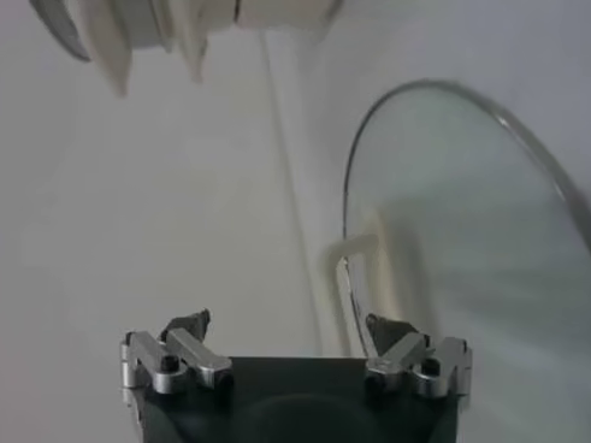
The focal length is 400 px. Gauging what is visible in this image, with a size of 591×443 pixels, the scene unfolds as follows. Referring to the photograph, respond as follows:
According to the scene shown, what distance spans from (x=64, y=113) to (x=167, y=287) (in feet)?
0.977

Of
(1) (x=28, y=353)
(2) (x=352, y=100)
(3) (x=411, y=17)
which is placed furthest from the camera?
(1) (x=28, y=353)

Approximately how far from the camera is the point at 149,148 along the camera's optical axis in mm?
590

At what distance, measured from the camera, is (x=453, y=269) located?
264 mm

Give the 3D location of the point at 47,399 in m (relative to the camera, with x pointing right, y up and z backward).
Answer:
(-0.345, -0.247, -0.524)

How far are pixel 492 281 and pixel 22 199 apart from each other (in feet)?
1.951

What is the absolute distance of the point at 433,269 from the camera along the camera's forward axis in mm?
285

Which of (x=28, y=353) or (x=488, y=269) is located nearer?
(x=488, y=269)

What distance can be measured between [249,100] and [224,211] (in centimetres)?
18.3

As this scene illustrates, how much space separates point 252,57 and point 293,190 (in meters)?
0.225

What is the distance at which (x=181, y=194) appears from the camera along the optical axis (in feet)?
1.952

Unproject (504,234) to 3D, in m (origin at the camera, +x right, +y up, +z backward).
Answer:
(0.110, -0.007, -0.215)

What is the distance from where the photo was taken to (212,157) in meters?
0.611

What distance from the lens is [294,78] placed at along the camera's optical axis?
0.528 metres

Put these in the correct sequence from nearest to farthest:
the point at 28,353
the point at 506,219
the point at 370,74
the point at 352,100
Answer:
1. the point at 506,219
2. the point at 370,74
3. the point at 352,100
4. the point at 28,353

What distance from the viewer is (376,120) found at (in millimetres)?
329

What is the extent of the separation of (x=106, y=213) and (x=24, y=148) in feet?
0.486

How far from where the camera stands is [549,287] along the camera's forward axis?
19.5cm

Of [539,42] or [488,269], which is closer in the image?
[539,42]

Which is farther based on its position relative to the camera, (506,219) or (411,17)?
(411,17)

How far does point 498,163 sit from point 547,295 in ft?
0.226

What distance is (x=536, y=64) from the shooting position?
0.178 metres

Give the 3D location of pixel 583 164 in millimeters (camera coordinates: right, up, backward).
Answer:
(116, 23, -166)
